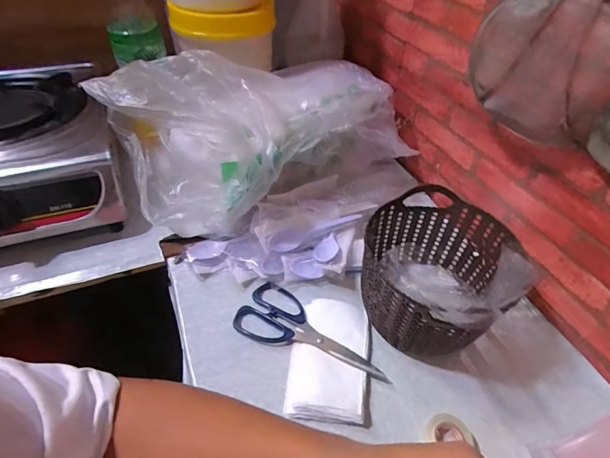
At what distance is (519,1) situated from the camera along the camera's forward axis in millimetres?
308

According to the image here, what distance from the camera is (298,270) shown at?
0.470m

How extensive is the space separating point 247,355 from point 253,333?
0.085 feet

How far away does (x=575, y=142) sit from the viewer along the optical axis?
0.368m

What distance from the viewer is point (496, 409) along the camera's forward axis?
15.05 inches

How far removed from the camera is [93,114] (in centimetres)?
49.1

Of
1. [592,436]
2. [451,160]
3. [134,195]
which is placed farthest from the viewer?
[451,160]

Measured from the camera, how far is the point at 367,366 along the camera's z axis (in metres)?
0.400

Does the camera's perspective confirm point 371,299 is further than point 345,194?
No

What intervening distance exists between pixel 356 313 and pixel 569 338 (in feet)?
0.839

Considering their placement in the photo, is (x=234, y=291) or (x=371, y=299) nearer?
(x=371, y=299)

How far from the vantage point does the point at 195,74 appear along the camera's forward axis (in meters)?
0.421

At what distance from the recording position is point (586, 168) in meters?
0.371

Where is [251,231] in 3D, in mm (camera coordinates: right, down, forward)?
(-72, 4, 494)

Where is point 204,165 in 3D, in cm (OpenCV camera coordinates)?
(-12.9, -8.2, 47.2)

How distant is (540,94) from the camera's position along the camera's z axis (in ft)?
1.167

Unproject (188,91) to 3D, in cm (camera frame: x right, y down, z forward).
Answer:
(-13.2, -15.6, 41.2)

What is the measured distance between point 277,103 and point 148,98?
165mm

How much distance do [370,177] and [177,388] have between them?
366 millimetres

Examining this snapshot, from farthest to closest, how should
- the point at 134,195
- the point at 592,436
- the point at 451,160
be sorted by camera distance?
the point at 451,160
the point at 134,195
the point at 592,436

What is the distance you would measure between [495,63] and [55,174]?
0.499m

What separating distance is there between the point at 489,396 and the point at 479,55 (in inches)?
14.06

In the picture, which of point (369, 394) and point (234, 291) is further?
point (234, 291)
